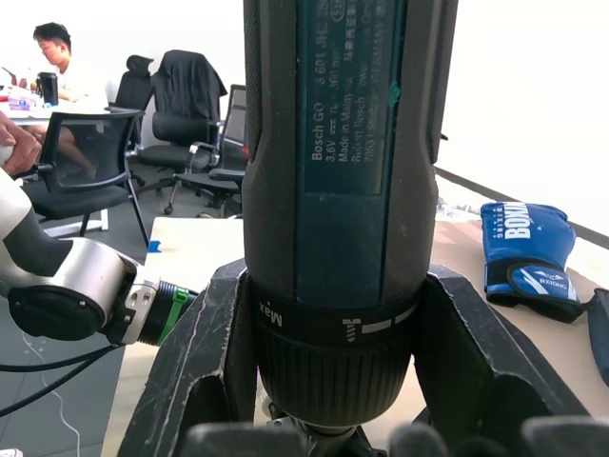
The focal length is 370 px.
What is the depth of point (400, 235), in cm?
6.5
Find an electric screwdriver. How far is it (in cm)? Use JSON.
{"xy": [347, 75], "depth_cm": 5.8}
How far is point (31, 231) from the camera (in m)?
0.279
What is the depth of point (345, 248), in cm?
6.4
